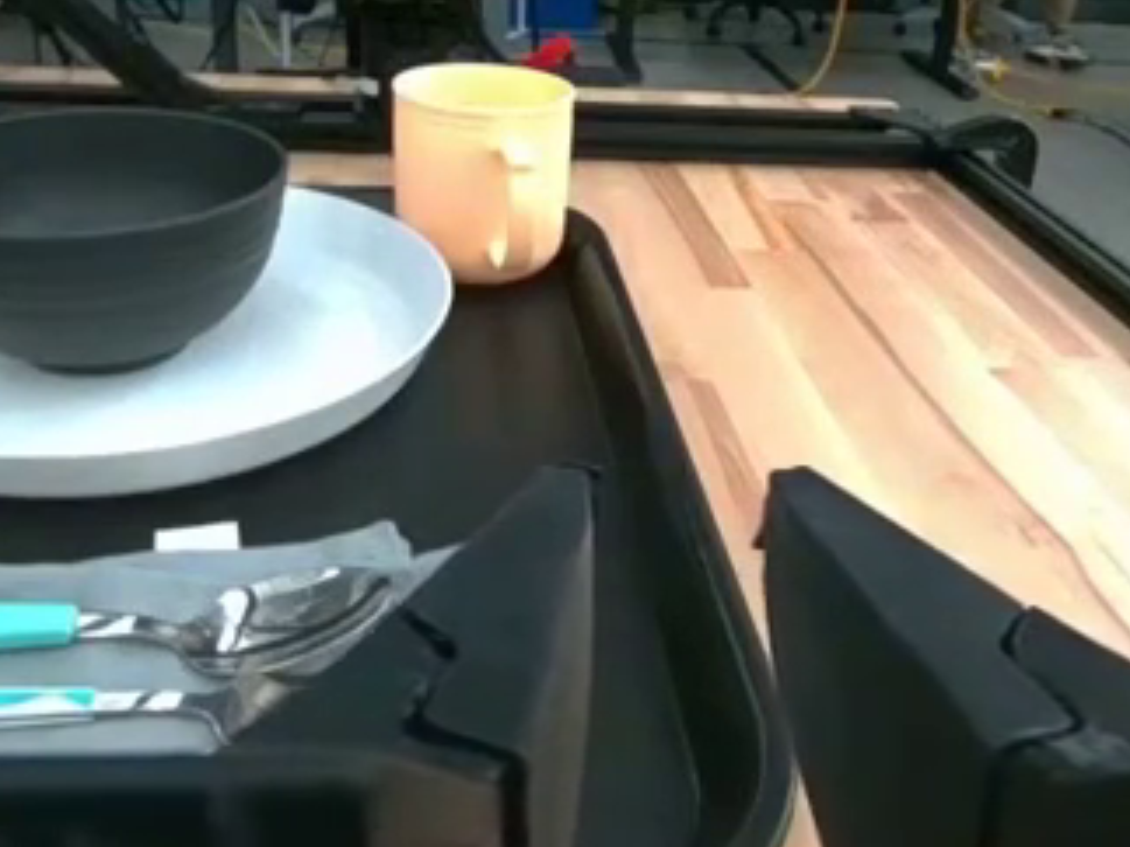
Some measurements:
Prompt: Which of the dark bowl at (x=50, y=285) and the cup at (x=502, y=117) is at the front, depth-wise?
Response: the dark bowl

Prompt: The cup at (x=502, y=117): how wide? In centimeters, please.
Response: approx. 7.9 cm

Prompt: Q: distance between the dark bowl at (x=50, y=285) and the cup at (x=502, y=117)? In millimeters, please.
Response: approx. 200 mm

